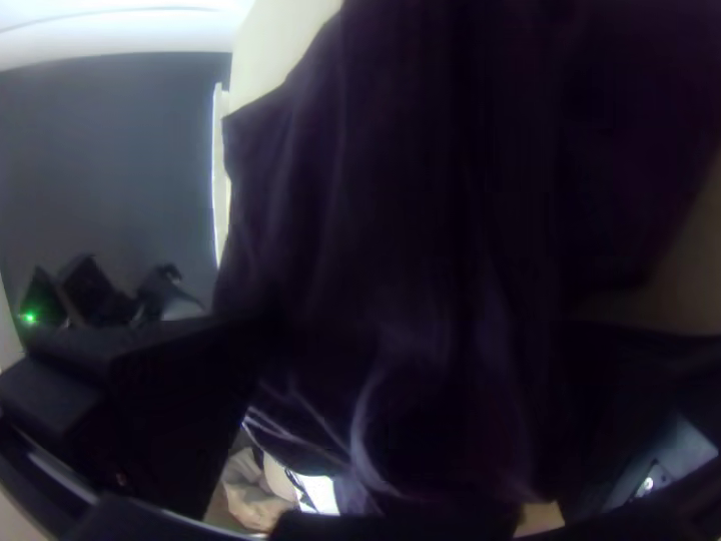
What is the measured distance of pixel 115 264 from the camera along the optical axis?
1.311 meters

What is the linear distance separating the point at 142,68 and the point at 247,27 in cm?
130.9

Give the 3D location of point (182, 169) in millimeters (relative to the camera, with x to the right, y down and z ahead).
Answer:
(-828, -435, 1383)

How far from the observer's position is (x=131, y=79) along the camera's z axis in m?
1.141

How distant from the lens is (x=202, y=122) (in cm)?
137.2

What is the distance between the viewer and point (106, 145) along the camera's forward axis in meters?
1.175

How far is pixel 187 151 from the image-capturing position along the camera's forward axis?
1373 millimetres

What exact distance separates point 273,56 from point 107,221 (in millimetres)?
1474

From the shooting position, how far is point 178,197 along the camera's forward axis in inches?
55.23

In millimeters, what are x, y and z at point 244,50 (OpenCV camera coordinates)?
(-162, -285, 371)

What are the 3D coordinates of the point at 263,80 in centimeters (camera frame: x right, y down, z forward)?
(-10.0, -18.4, 29.5)

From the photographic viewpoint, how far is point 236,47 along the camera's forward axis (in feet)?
1.376

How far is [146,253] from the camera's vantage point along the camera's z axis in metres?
1.380

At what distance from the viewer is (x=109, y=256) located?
129.2 cm
